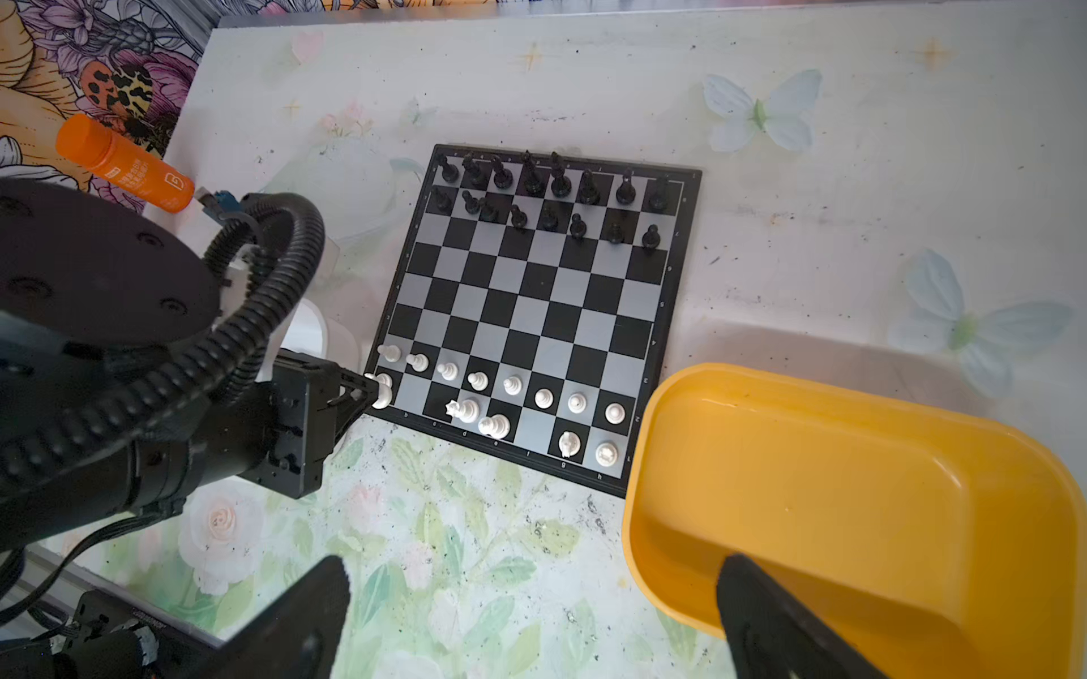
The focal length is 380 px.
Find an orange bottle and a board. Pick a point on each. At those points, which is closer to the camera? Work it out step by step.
Orange bottle: pixel (88, 142), depth ~ 42.2 cm
Board: pixel (549, 307), depth ~ 35.9 cm
Compare the depths: 35.9 < 42.2
Closer: board
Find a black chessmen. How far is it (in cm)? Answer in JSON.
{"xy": [624, 194], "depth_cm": 35.3}
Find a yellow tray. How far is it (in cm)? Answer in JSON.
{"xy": [915, 519], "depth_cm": 28.0}
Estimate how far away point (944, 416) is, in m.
0.236
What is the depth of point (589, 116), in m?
0.409
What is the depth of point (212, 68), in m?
0.565
